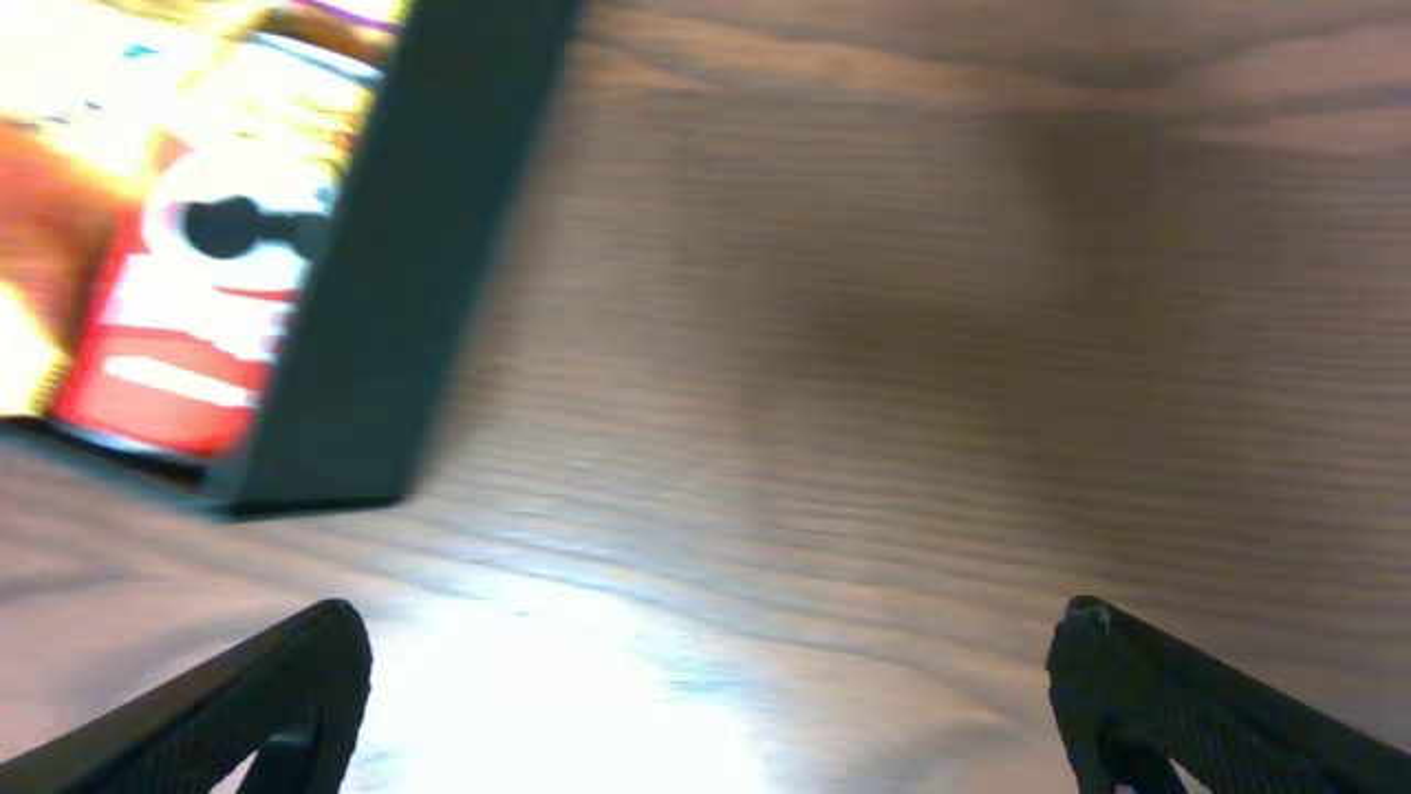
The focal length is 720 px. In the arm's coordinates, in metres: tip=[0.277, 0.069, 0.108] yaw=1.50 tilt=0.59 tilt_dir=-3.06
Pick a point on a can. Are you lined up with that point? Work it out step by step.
Can: pixel (217, 245)
Spot straight below the gripper: (740, 572)
Offset right in the picture: about -0.115 m
Offset up in the picture: about 0.078 m
Picture right, in the arm's axes = (cos(yaw), sin(yaw)) = (cos(1.50), sin(1.50)) = (0.071, 0.997)
Picture up, in the arm's axes = (-sin(yaw), cos(yaw)) = (-0.997, 0.071)
Move = offset right * picture right + offset up * picture up = -0.115 * (0.071, 0.997) + 0.078 * (-0.997, 0.071) = (-0.086, -0.109) m
Goal = tip + move = (0.277, 0.069) + (-0.086, -0.109) = (0.191, -0.040) m
Length of the move = sqrt((-0.086)^2 + (-0.109)^2) = 0.139 m
Lined up (within 0.02 m)? 0.139 >= 0.02, so no
